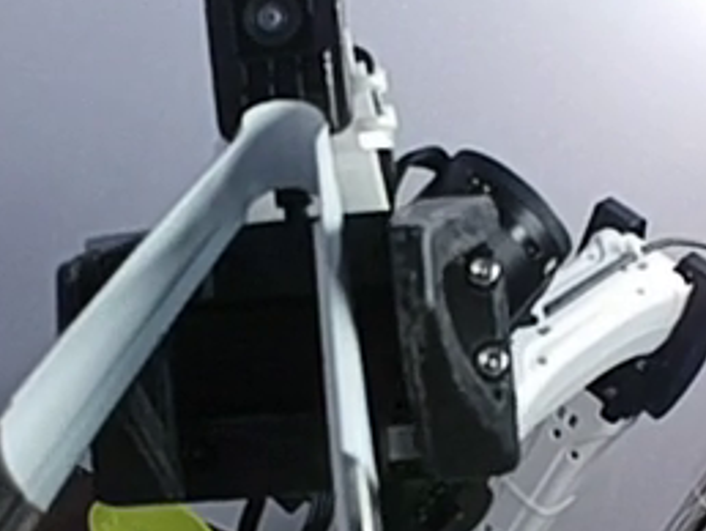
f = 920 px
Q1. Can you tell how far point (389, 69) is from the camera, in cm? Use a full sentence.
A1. The estimated depth of point (389, 69) from the camera is 77.6 cm.

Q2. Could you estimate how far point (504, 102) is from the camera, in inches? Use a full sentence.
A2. Looking through the camera, point (504, 102) is about 30.6 in away.

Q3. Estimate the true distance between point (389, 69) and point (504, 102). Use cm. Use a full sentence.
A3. Measured in 3D, the distance from point (389, 69) to point (504, 102) is 10.1 cm.

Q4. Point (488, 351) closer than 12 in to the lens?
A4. yes

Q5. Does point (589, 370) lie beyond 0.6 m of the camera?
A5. no

